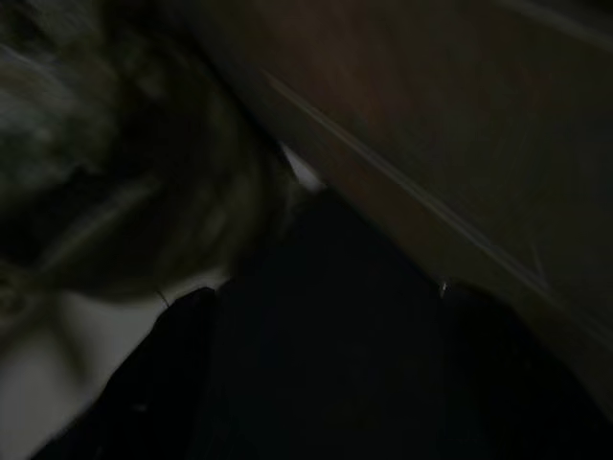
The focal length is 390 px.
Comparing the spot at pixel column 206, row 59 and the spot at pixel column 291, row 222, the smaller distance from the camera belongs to the spot at pixel column 206, row 59.
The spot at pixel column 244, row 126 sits 70.1 centimeters from the camera.
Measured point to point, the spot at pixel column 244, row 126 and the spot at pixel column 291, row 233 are 23.9 centimeters apart.
